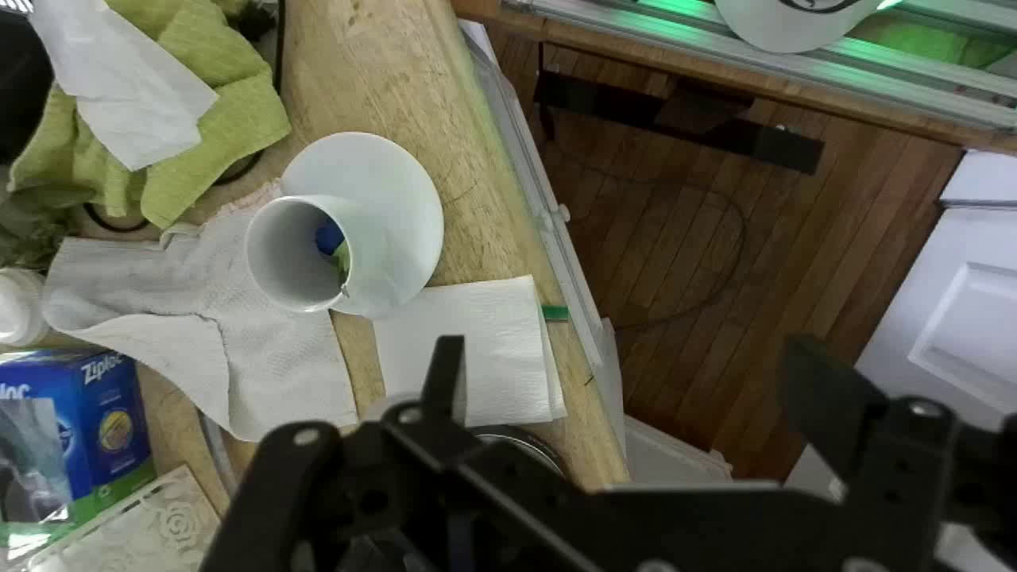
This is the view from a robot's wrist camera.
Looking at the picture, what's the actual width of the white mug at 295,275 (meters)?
0.123 meters.
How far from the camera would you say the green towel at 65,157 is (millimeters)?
580 millimeters.
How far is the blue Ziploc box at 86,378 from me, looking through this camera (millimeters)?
573 millimeters.
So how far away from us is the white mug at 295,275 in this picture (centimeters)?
50.1 centimeters.
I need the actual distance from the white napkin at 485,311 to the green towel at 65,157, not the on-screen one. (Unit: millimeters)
446 millimeters.
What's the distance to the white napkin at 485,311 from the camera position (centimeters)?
55.5 centimeters.
